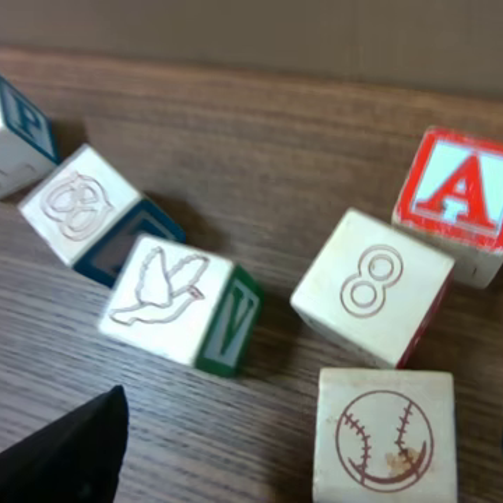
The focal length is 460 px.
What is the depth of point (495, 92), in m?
0.157
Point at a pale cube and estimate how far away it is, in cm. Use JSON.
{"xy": [368, 294], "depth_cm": 11.0}
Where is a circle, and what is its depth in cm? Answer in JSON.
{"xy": [401, 438], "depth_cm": 9.6}
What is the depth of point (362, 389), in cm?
10.1
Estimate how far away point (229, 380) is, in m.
0.138
